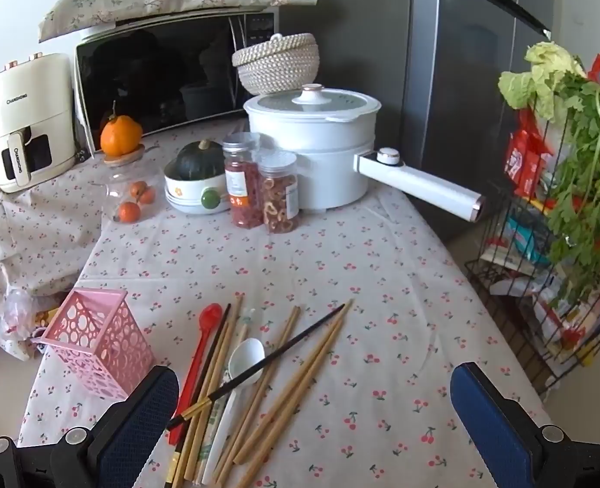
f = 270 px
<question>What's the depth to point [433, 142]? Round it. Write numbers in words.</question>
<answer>sixty-seven centimetres</answer>
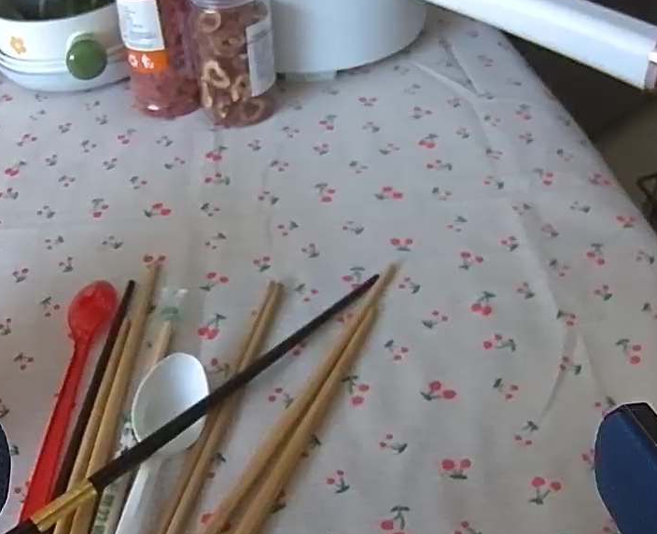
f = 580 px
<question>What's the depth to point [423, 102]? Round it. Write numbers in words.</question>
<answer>fifty-three centimetres</answer>
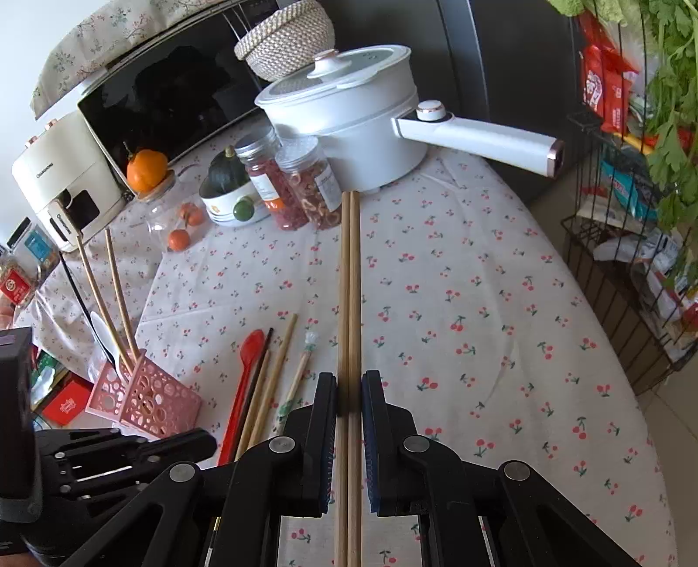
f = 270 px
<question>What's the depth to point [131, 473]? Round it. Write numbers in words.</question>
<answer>thirteen centimetres</answer>
